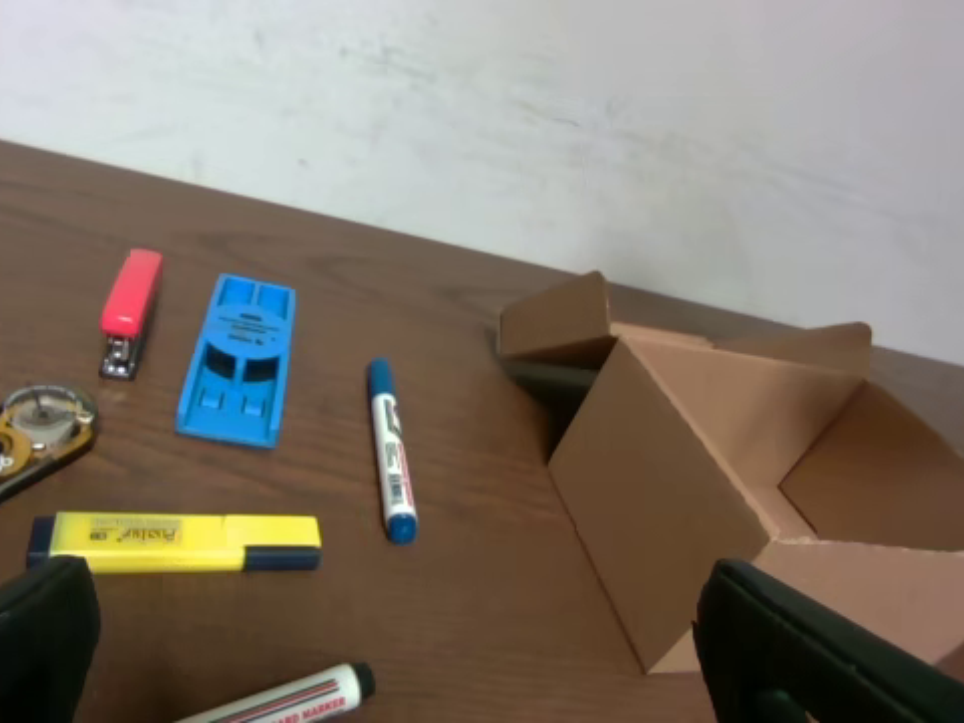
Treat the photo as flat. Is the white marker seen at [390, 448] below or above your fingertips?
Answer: above
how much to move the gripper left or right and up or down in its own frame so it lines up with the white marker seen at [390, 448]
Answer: 0.1 centimeters left and 12.4 centimeters down
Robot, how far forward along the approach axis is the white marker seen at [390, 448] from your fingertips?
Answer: 22.5 centimeters
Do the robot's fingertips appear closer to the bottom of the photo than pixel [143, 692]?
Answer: no
